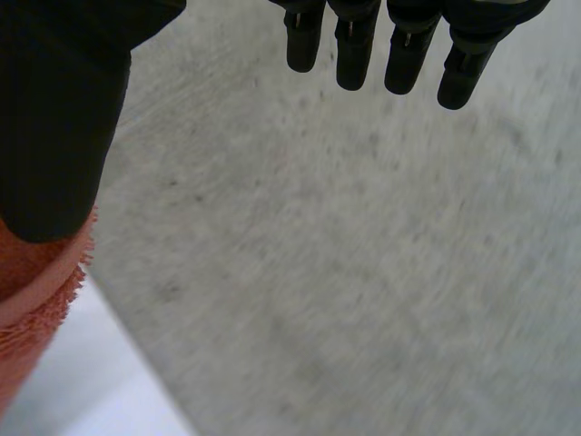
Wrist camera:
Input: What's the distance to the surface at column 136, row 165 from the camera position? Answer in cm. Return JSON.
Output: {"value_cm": 46.5}
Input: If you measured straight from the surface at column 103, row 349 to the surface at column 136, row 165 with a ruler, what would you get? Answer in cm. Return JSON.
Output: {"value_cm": 22.5}
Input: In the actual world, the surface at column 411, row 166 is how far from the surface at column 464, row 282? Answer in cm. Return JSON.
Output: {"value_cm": 16.4}
